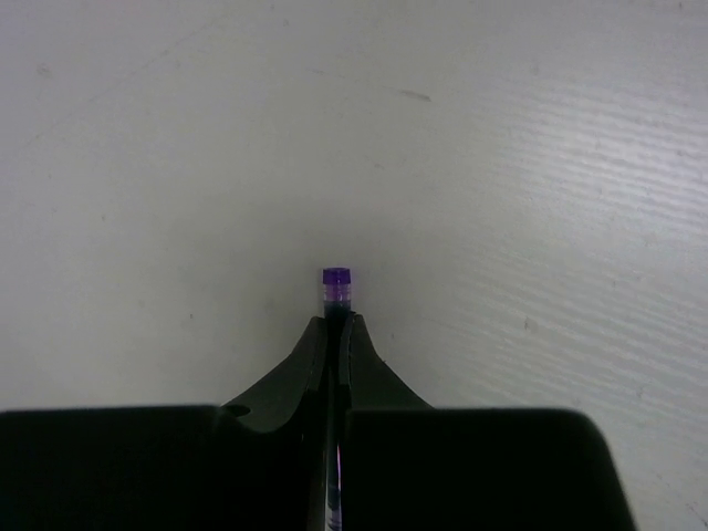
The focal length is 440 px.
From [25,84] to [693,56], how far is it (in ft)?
0.747

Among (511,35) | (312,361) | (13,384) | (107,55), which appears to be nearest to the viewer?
(312,361)

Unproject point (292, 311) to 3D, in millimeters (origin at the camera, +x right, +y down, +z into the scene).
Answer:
(-22, 15, 153)

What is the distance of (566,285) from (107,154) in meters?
0.168

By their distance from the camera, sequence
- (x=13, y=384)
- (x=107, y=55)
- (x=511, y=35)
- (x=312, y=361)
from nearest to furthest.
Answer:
(x=312, y=361)
(x=511, y=35)
(x=107, y=55)
(x=13, y=384)

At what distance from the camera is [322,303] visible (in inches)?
5.92

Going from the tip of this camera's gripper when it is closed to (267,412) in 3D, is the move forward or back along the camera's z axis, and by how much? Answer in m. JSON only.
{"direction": "back", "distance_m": 0.077}

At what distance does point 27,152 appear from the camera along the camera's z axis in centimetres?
17.3

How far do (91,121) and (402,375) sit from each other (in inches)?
5.86

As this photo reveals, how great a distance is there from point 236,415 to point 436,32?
122mm

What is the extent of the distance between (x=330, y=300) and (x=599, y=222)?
0.085m

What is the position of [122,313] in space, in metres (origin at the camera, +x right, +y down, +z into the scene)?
(-0.092, 0.018, 0.170)

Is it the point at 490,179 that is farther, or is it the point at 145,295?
the point at 145,295

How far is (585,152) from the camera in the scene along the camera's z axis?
126 mm

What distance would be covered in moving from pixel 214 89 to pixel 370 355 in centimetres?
10.9

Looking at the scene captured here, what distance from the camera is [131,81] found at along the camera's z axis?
0.158m

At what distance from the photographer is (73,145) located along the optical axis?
0.167 meters

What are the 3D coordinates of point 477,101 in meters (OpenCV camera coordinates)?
(0.037, -0.051, 0.132)

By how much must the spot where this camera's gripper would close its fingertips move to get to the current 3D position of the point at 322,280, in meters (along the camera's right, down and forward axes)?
(-0.006, -0.015, 0.000)

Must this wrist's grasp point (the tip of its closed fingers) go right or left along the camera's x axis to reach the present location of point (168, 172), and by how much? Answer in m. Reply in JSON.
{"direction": "left", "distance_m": 0.063}

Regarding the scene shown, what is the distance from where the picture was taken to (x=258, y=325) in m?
0.157

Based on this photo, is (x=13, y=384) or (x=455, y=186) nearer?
(x=455, y=186)

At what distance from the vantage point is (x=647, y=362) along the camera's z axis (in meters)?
0.129

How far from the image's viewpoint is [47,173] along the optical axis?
172 mm

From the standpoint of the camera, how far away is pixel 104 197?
0.166 meters

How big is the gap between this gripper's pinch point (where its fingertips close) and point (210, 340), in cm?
5.1

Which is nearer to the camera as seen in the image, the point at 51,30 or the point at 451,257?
the point at 451,257
